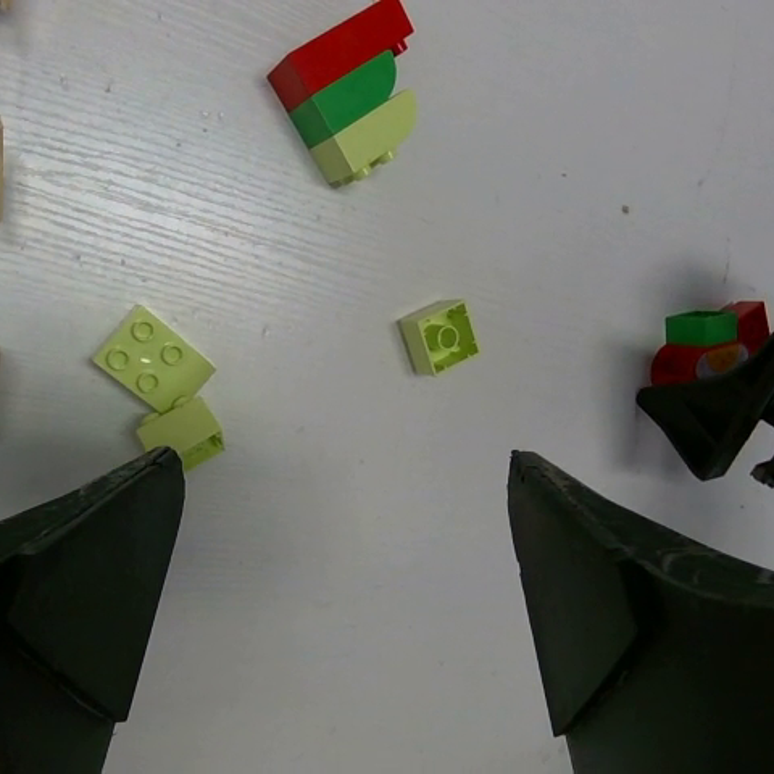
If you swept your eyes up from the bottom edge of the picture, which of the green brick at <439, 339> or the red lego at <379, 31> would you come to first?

the green brick

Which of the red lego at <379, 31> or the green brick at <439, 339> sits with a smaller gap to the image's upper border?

the red lego

